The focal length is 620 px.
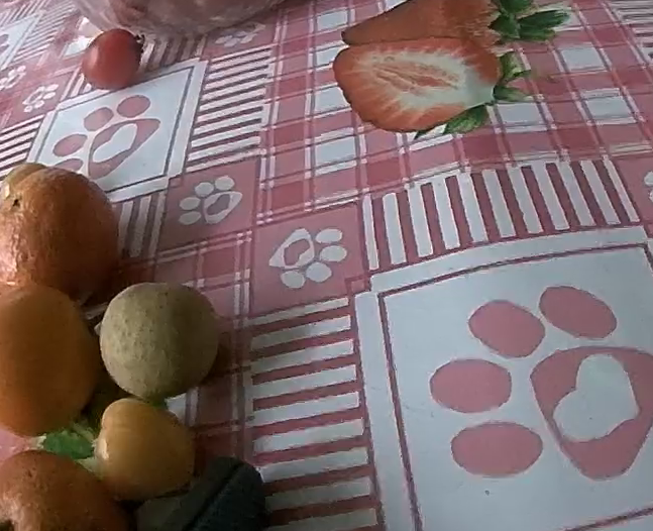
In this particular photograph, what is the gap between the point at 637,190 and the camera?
14.2cm

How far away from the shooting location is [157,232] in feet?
0.58

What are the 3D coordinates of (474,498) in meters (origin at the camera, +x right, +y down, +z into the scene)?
(0.026, 0.044, 0.108)

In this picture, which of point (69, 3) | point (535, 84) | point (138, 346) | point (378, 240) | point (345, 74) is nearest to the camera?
point (138, 346)

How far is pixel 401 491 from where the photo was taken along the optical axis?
11.4 centimetres

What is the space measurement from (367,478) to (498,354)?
37mm

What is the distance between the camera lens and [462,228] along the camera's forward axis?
5.79 inches

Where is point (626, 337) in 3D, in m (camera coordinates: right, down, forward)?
(0.062, 0.015, 0.119)

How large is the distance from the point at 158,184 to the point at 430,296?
98 millimetres

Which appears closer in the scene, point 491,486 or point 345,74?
point 491,486

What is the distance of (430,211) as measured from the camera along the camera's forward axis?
6.04 inches

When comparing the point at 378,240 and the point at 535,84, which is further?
the point at 535,84

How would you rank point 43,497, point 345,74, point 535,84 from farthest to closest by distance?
point 345,74 > point 535,84 > point 43,497

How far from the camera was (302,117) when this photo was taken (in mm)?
191

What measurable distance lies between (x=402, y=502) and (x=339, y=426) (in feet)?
0.07

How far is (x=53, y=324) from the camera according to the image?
0.427 ft

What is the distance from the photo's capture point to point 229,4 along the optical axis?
0.23 meters

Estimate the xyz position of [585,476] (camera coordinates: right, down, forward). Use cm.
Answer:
(4.7, 4.0, 10.4)

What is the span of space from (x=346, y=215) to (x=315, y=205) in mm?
10

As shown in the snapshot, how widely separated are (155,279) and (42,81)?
0.16 m

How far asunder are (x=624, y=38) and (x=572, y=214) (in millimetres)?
86

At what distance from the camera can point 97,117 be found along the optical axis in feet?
0.74
